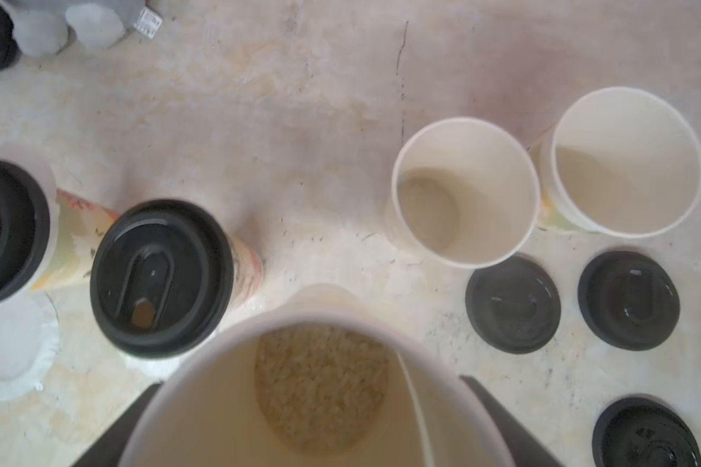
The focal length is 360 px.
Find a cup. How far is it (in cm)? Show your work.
Location: (647, 162)
Opposite edges: (608, 88), (627, 238)
Size in the image = sqrt((627 - 608)**2 + (238 - 88)**2) = 151 px
Physical size ~ 8.8 cm
Distance = focal length * physical size / size in the image = 360 * 8.8 / 151 = 21.0 cm
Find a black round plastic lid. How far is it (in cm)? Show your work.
Location: (629, 304)
Opposite edges: (595, 333), (661, 267)
Size in the image = sqrt((661 - 595)**2 + (333 - 267)**2) = 93 px
Physical size ~ 8.7 cm
Distance = focal length * physical size / size in the image = 360 * 8.7 / 93 = 33.7 cm
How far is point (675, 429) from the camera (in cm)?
33.0
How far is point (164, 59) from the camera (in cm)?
44.0
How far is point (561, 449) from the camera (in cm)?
34.9
